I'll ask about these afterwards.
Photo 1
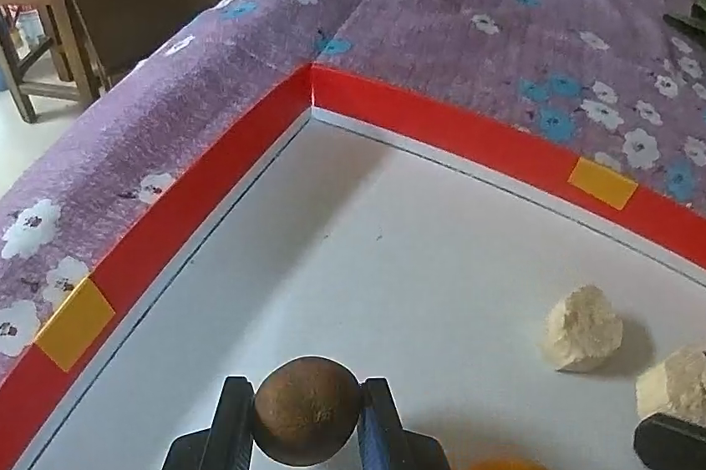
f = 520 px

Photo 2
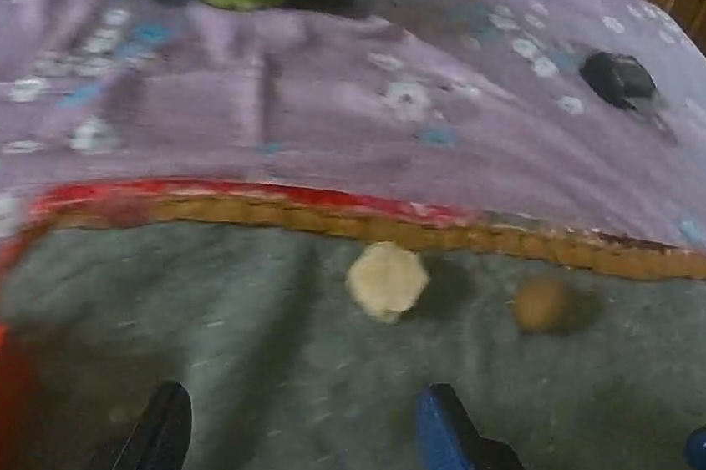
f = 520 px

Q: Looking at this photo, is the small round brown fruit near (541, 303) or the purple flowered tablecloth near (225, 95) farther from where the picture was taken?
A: The purple flowered tablecloth
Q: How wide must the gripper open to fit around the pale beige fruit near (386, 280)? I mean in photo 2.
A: 2.6 centimetres
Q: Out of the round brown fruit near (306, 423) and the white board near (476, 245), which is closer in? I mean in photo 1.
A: The round brown fruit
